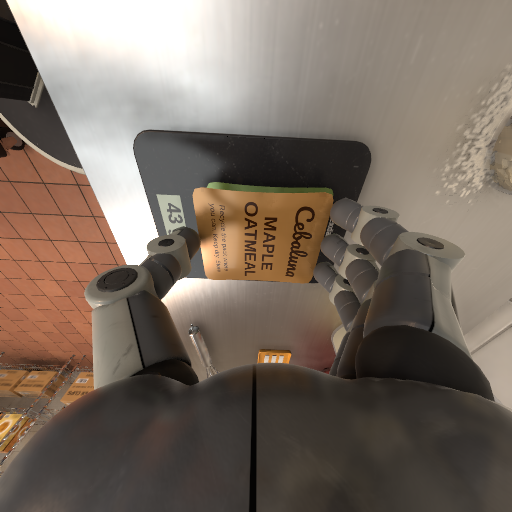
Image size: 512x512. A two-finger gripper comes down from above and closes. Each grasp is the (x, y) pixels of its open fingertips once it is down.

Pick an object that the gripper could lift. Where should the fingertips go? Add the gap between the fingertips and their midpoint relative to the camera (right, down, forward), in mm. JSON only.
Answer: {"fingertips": [[186, 338], [220, 350]], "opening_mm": 76, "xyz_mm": [-107, 181, 369]}

